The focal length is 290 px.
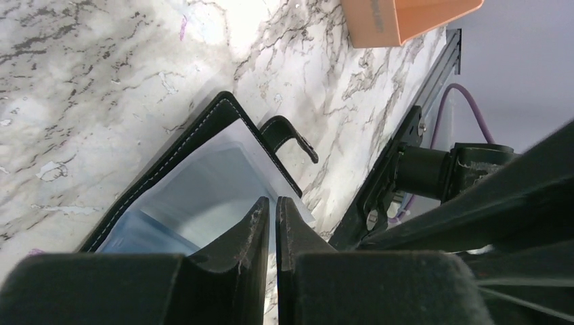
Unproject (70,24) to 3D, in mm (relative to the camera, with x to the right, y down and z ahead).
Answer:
(-79, -51, 105)

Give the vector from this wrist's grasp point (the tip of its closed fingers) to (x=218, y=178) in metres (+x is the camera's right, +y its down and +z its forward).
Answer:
(-0.032, -0.012, 0.012)

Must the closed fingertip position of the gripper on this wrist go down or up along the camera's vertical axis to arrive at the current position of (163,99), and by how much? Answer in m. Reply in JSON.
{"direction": "up", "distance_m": 0.050}

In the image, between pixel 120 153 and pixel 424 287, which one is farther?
pixel 120 153

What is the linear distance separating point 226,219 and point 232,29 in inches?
4.25

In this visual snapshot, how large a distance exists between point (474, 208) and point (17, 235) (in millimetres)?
164

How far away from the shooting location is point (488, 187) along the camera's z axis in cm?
10.4

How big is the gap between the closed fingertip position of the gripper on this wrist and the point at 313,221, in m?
0.13

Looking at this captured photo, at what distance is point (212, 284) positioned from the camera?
45 millimetres

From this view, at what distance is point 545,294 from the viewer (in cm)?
10.0

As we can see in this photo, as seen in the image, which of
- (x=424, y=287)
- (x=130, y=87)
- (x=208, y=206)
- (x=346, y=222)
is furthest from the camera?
(x=346, y=222)

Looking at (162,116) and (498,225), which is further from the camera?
(162,116)

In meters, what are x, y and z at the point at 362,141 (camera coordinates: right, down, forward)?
(0.078, -0.026, 0.315)

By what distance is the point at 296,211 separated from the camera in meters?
0.12

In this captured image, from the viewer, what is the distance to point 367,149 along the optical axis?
33.0 cm

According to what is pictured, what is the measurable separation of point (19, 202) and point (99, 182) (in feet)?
0.08

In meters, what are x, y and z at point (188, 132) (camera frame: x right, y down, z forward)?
(-0.049, -0.016, 0.141)

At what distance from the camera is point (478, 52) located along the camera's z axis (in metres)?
0.52

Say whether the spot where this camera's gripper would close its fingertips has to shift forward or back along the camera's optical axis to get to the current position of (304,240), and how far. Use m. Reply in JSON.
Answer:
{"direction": "back", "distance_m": 0.060}

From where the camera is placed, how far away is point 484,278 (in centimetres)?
9.3

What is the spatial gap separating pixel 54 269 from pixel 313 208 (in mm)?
236

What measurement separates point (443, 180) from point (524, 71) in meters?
0.33

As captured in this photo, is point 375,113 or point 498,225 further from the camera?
point 375,113

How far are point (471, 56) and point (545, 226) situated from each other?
548mm

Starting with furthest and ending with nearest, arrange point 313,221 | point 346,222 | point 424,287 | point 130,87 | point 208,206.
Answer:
point 346,222
point 313,221
point 208,206
point 130,87
point 424,287

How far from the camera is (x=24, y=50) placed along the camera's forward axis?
9.7 centimetres

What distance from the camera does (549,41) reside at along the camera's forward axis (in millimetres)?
455
